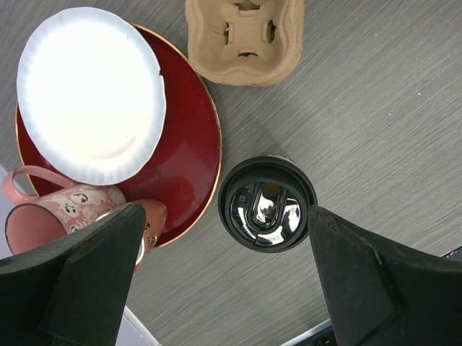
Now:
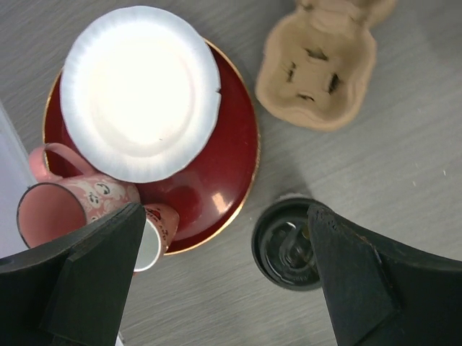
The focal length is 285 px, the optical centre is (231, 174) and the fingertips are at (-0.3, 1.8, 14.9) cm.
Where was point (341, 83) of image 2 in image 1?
[276, 29]
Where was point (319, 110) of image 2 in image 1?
[262, 63]
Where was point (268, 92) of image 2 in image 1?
[203, 60]
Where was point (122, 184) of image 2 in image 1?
[102, 188]
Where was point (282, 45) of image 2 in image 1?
[203, 6]
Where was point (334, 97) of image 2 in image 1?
[274, 45]
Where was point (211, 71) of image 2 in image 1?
[150, 55]
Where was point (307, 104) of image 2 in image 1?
[248, 60]
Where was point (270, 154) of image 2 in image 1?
[235, 122]
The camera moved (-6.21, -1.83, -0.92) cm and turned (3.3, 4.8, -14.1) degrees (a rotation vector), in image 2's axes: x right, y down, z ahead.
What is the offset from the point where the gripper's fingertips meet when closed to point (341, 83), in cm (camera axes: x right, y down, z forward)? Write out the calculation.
Same point in image 1: (276, 29)
Lens distortion: small
Without the rotation = (276, 29) rotated by (-3.3, -4.8, 14.1) degrees = (282, 63)
Parallax in x = 282 − 341 = -59 px
Pixels from centre = 282 − 231 = 51 px
Depth = (focal length × move right − pixels from centre × move ahead) / parallax = (285 × (-6.21) − 51 × (-0.92)) / (-59) = (-1769.85 − (-46.92)) / (-59) = -1722.93 / (-59) = 29.2 cm
Right of the camera ≈ 11.4 cm
Down from the camera ≈ -9.4 cm
Offset = (right, down, depth) − fingertips = (11.4, -9.4, 29.2) − (-0.3, 1.8, 14.9) = (11.7, -11.2, 14.3) cm
Between the fingers? no
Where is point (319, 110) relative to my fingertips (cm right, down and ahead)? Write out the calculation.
Same point in image 1: (262, 63)
Lens distortion: small
Without the rotation = (262, 63) rotated by (-3.3, -4.8, 14.1) degrees = (261, 90)
Parallax in x = 261 − 319 = -58 px
Pixels from centre = 261 − 231 = 30 px
Depth = (focal length × move right − pixels from centre × move ahead) / parallax = (285 × (-6.21) − 30 × (-0.92)) / (-58) = (-1769.85 − (-27.6)) / (-58) = -1742.25 / (-58) = 30.0 cm
Right of the camera = (x − centre x) × depth / focal length = (319 − 231) × 30.0 / 285 = 9.3 cm
Down from the camera = (y − centre y) × depth / focal length = (110 − 174) × 30.0 / 285 = -6.7 cm
Offset = (right, down, depth) − fingertips = (9.3, -6.7, 30.0) − (-0.3, 1.8, 14.9) = (9.6, -8.5, 15.1) cm
Between the fingers? no
